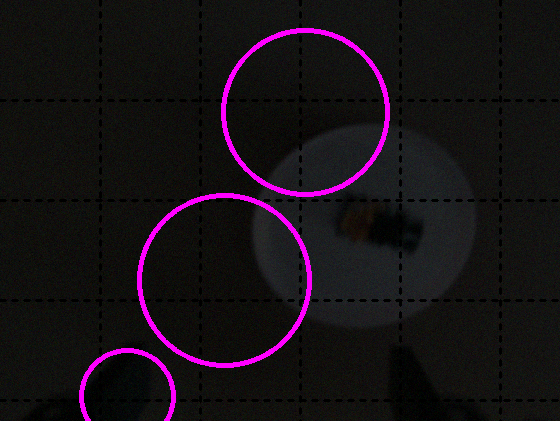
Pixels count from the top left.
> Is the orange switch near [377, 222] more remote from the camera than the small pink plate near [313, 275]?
No.
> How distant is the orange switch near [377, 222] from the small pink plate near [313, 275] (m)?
0.084 metres.
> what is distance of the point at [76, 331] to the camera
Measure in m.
0.413 metres.
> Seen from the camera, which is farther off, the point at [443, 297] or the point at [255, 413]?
The point at [255, 413].
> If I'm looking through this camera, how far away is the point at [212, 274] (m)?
0.381 metres.
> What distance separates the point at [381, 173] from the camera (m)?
0.332 metres.
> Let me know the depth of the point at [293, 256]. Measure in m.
0.365 metres.
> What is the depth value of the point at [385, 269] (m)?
0.368 metres.
